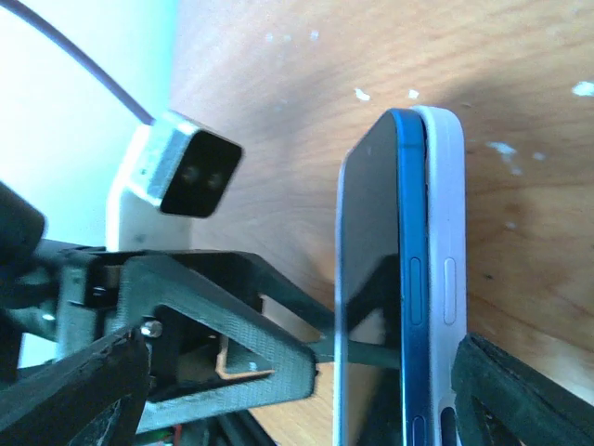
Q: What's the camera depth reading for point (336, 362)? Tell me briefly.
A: It's roughly 16.2 cm from the lens.
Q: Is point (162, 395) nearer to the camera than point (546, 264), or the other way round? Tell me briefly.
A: Point (546, 264), it seems.
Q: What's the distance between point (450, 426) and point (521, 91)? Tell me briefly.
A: Somewhere around 10.2 cm.
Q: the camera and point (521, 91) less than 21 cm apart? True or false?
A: True.
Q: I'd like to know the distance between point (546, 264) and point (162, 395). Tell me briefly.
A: About 13.9 cm, straight-line.
